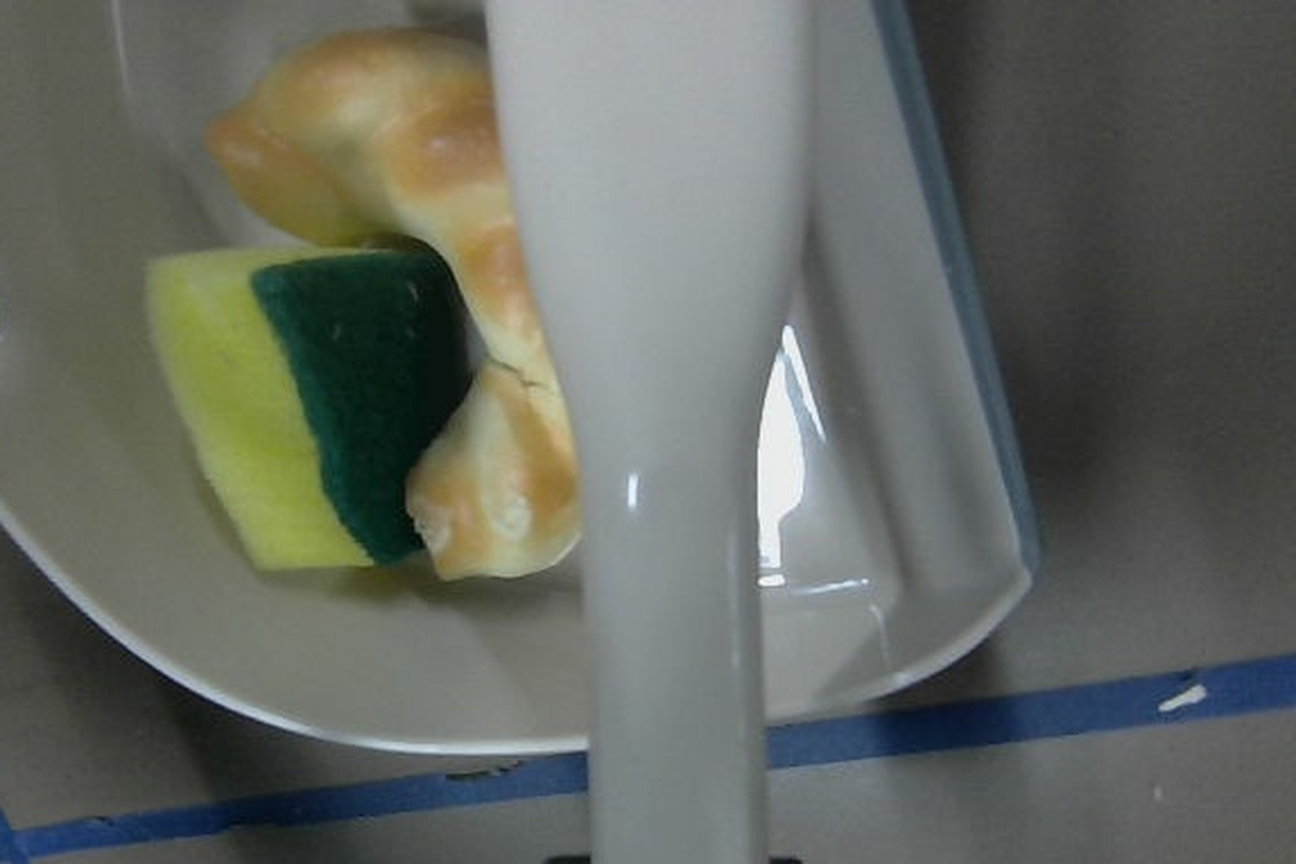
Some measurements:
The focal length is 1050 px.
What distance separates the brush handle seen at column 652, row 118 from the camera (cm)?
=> 12.2 cm
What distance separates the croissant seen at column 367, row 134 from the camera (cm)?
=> 18.4 cm
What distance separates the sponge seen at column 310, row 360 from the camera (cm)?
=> 18.0 cm
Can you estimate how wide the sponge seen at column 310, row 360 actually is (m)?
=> 0.050 m
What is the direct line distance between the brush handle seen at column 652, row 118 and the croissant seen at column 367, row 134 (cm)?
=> 8.1 cm
